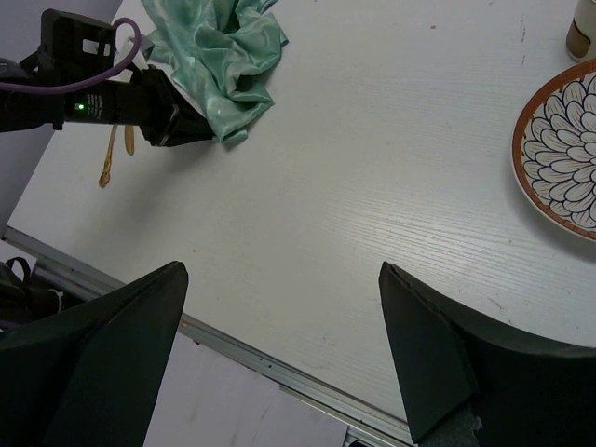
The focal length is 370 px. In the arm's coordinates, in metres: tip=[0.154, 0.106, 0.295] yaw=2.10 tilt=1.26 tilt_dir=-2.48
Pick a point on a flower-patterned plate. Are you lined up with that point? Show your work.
Flower-patterned plate: at (555, 128)
Spot straight below the gripper: (392, 327)
Offset right in the picture ~ 0.189 m
Offset up in the picture ~ 0.198 m
Picture right, in the arm's axes = (cos(yaw), sin(yaw)) = (cos(2.10), sin(2.10)) = (-0.505, 0.863)
Picture up, in the arm's axes = (-sin(yaw), cos(yaw)) = (-0.863, -0.505)
Move = offset right * picture right + offset up * picture up = 0.189 * (-0.505, 0.863) + 0.198 * (-0.863, -0.505) = (-0.266, 0.063) m
Goal = tip + move = (0.154, 0.106) + (-0.266, 0.063) = (-0.112, 0.169) m
Distance to move = sqrt((-0.266)**2 + 0.063**2) = 0.273 m
Lined up (within 0.02 m)? 0.273 >= 0.02, so no
